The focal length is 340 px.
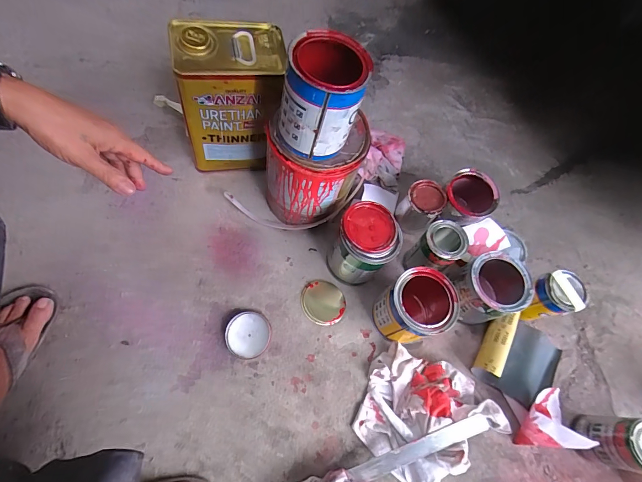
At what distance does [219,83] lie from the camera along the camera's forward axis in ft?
1.516

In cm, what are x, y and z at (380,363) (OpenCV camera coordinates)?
(10.2, 21.1, 57.8)

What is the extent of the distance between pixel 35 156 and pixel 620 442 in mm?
1080

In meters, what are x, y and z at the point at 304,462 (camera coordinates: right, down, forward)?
(-0.026, 0.345, 0.524)

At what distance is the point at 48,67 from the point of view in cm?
70.0

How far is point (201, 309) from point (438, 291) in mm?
410

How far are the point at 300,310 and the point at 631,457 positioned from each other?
0.529m

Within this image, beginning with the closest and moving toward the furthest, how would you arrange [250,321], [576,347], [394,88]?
1. [250,321]
2. [576,347]
3. [394,88]

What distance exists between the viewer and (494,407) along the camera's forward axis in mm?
561

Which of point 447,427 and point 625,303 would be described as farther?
point 625,303

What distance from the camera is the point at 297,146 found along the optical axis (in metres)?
0.469

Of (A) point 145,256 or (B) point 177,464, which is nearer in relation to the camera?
(B) point 177,464

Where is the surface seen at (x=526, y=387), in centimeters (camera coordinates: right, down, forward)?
(35.7, 25.4, 58.5)

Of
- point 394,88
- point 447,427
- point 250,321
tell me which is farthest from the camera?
point 394,88

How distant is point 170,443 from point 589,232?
0.908m

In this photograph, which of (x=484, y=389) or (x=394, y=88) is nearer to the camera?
(x=484, y=389)

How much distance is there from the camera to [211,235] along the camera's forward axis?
2.077 ft

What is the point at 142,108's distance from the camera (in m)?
0.686

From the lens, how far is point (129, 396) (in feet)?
1.747

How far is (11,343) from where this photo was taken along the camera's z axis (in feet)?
1.656

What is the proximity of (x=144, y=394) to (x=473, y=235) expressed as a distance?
64.7 cm

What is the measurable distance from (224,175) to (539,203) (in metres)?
0.691

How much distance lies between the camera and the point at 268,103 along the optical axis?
20.37 inches
